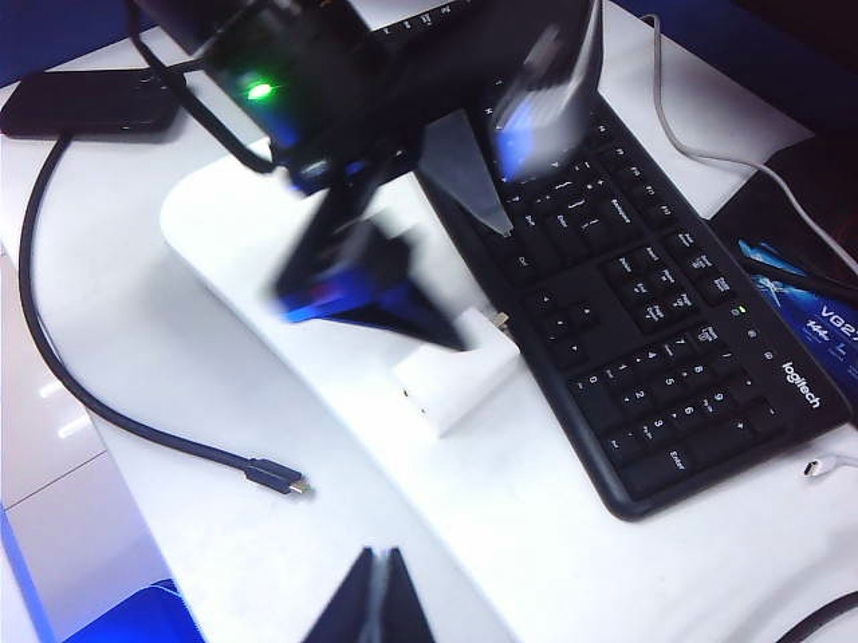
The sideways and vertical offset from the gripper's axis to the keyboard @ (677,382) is 0.145 m right and 0.136 m down.
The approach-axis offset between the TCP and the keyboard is 0.226 m.
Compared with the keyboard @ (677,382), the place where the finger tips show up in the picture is lower.
